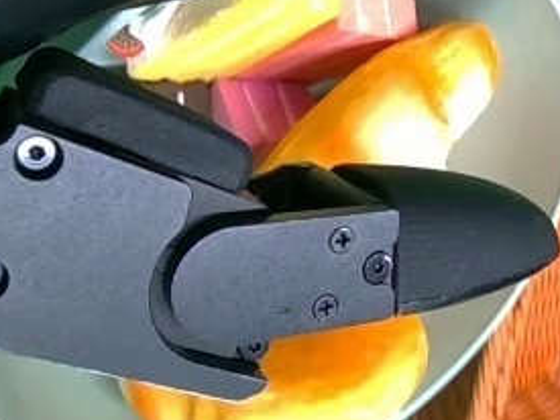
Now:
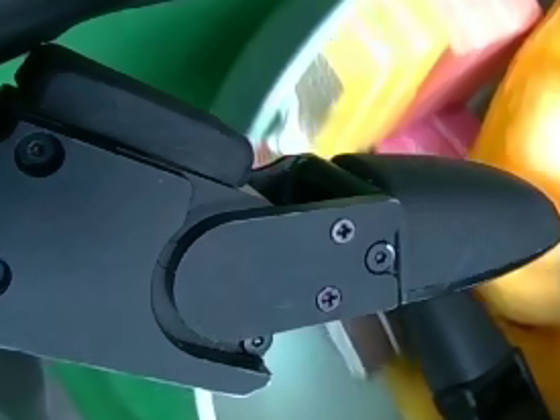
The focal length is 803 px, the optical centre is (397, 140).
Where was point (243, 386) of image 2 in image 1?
on the gripper
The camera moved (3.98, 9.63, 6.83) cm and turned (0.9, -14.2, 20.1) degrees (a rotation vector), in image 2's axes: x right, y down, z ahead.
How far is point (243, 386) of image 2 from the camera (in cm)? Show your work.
In image 1: it moves with the camera, so can't triangulate
Depth ≈ 10.5 cm
